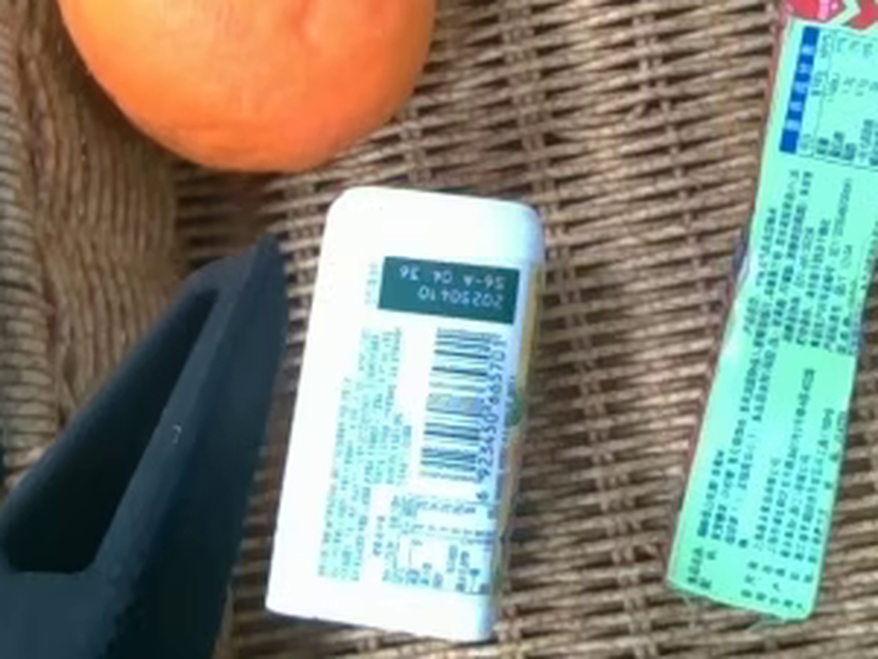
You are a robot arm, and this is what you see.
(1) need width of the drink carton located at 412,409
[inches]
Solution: about 1.6 inches
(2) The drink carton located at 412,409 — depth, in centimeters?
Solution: about 17.0 centimeters
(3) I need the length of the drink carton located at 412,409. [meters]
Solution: about 0.078 meters
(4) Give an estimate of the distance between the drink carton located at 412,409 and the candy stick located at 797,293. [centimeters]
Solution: about 7.9 centimeters
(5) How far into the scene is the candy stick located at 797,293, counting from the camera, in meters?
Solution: about 0.188 meters
